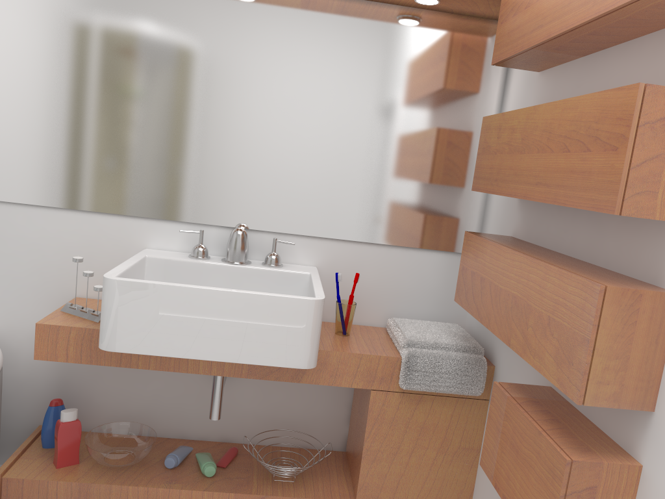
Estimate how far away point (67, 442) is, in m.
2.002
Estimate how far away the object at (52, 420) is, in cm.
213.1
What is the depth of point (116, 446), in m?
2.053
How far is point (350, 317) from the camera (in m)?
2.095
